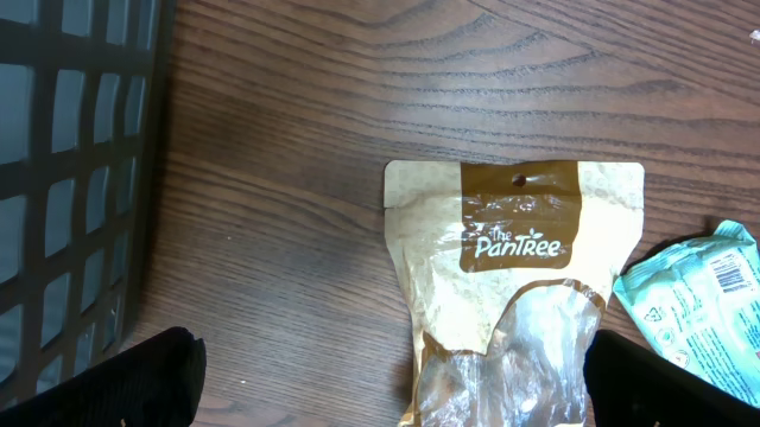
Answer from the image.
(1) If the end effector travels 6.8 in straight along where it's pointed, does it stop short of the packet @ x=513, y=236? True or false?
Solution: False.
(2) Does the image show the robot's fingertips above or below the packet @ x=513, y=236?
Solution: Below.
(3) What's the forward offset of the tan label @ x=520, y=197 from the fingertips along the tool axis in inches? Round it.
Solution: ~5 in.
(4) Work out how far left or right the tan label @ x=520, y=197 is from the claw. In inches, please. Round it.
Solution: 3 in to the right.
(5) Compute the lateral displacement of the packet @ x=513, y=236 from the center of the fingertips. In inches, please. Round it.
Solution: 3 in to the right.
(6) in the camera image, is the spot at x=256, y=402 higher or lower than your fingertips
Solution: Lower.
